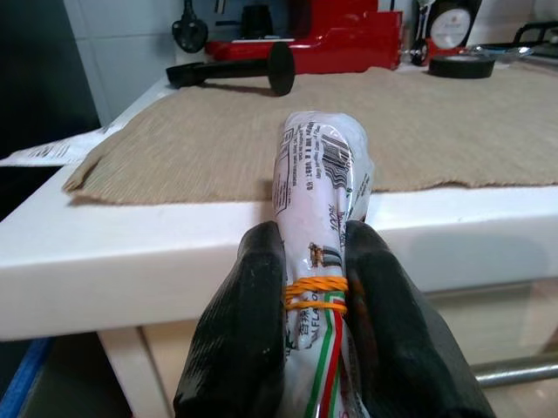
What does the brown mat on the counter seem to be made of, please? It seems to be made of a woven or ribbed fabric.
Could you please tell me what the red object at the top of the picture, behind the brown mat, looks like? It looks like a red kitchen appliance, possibly a coffee machine, only partly in view.
Does the camera see the spot at pixel (320, 170) from a shorter distance than the spot at (401, 101)? Write 1 for yes and 0 for no. 1
how far away is the spot at (308, 97) from the camera in this shot
In cm, please. Leave out the unit. 32.2
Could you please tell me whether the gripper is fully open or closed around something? The gripper is closed around a rolled-up printed packet.
